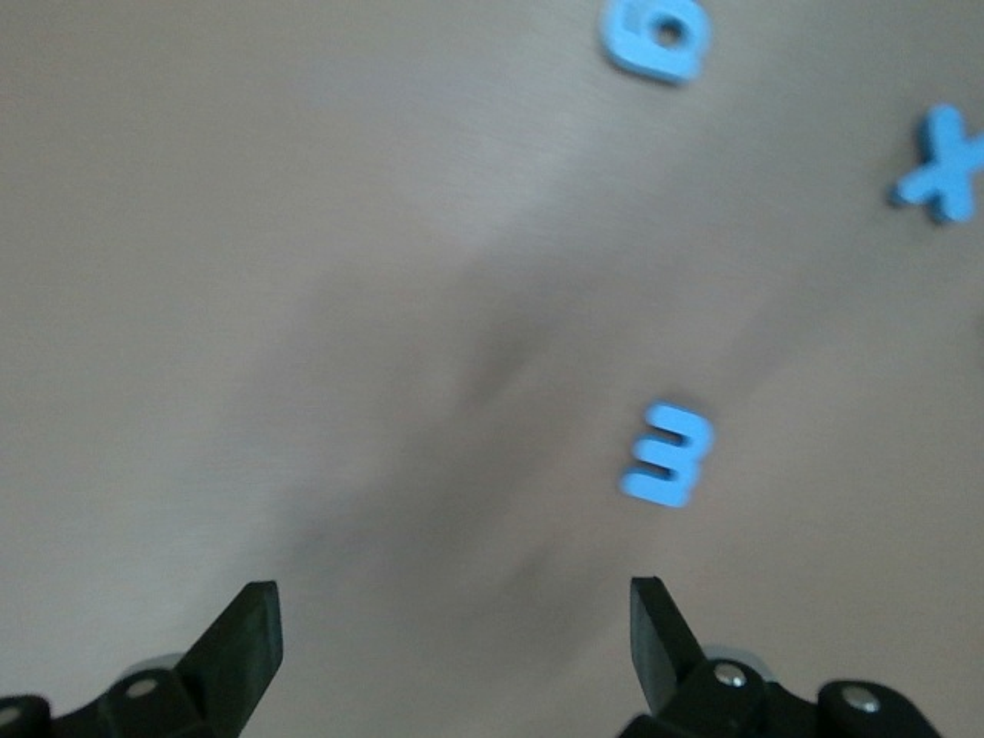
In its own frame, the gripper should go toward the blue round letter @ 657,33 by 7 cm right and 17 cm up.
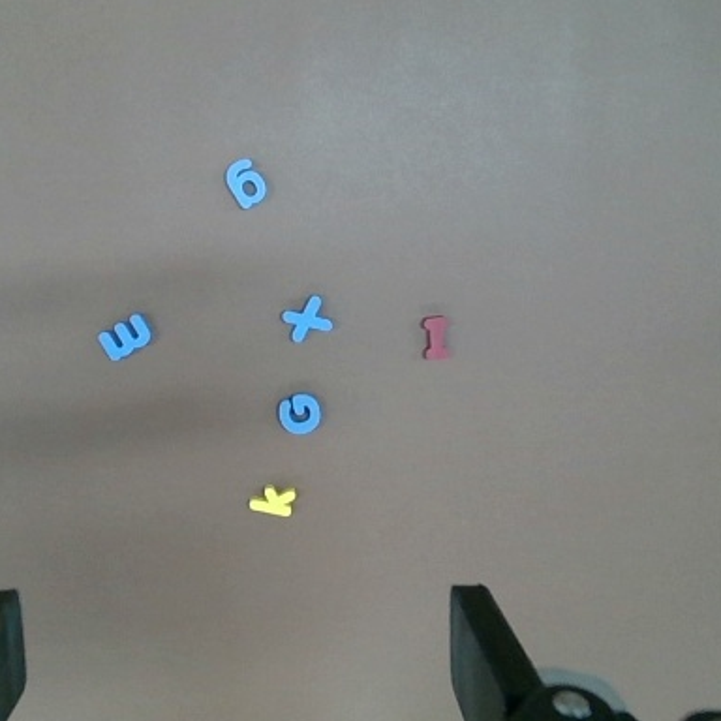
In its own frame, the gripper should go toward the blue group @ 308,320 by 3 cm right and 3 cm up.
